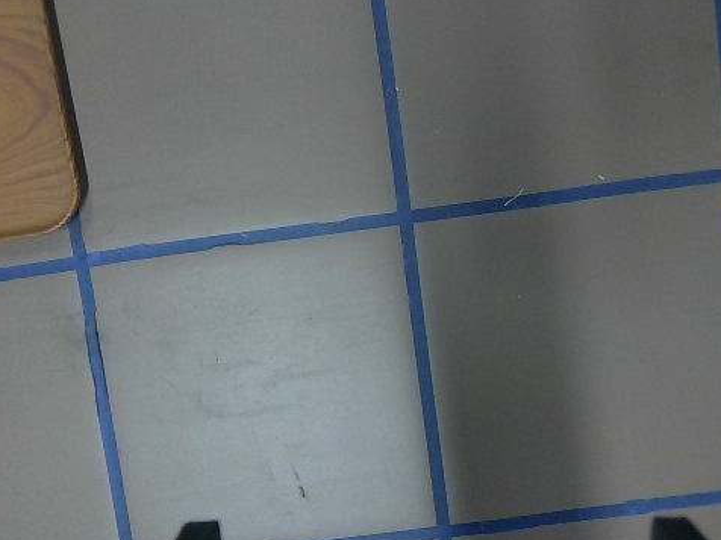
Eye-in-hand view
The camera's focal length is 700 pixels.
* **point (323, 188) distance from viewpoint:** 20.2 inches
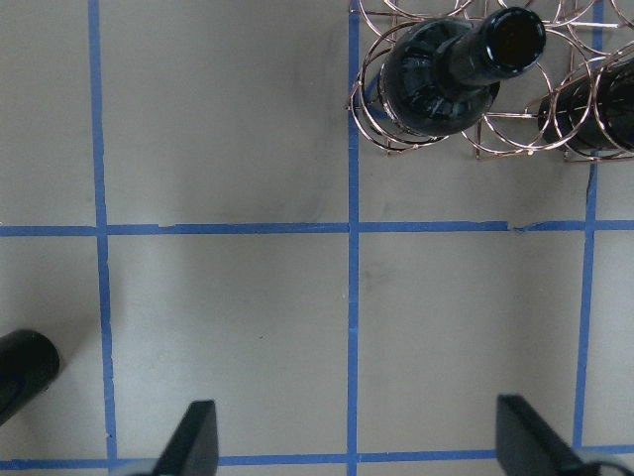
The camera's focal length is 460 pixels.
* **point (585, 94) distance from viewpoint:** 14.1 inches
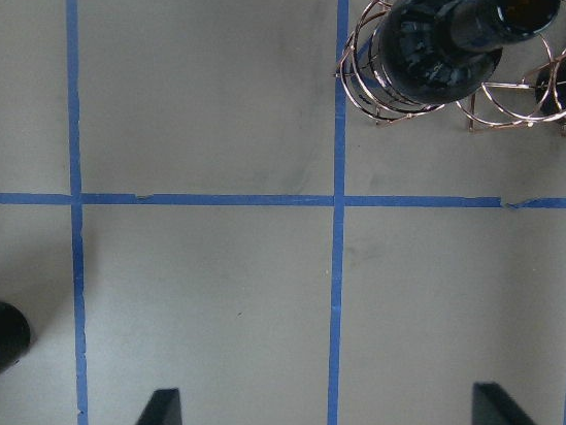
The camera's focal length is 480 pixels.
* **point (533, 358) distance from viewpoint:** 18.2 inches
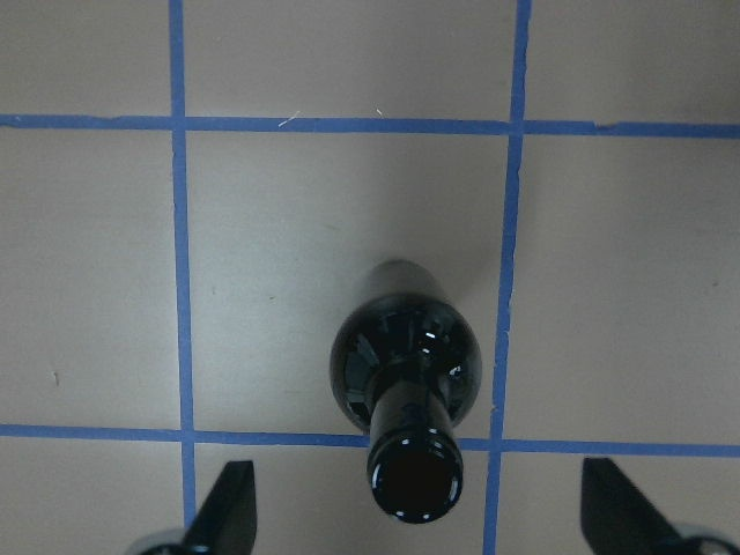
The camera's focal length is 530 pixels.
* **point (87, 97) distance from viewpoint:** 15.1 inches
